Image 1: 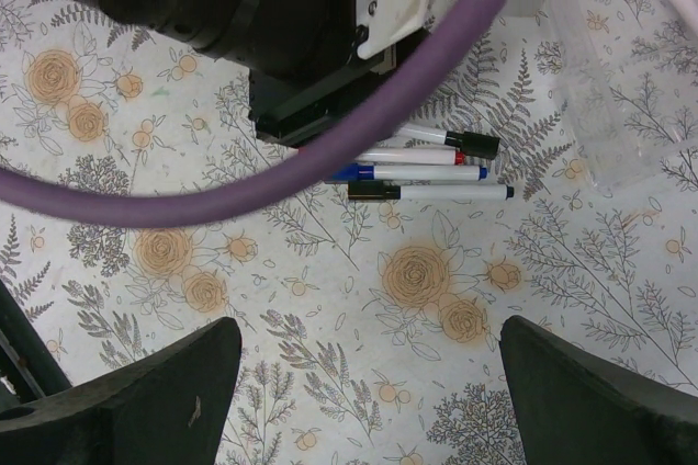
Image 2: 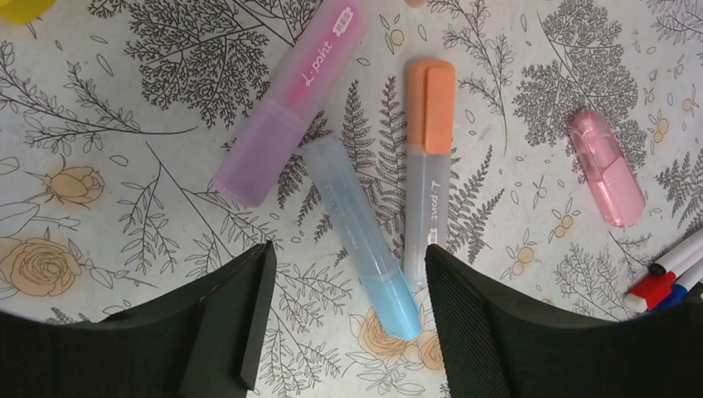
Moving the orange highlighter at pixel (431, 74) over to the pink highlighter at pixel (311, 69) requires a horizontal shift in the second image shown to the left.
